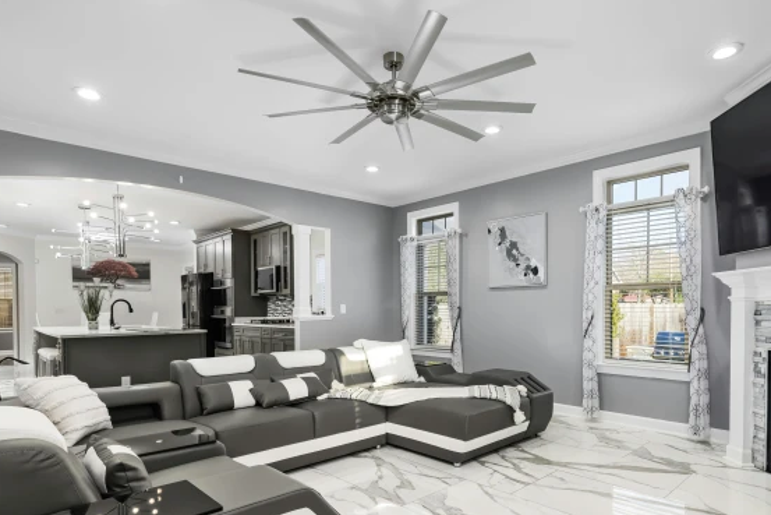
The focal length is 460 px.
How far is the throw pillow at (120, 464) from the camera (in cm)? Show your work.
Opposite edges: (98, 438), (132, 494)
True size: about 23.7 cm
Size in the image = sqrt((132 - 98)^2 + (494 - 438)^2) = 66 px
Distance = focal length * true size / size in the image = 460 * 23.7 / 66 = 165.2 cm
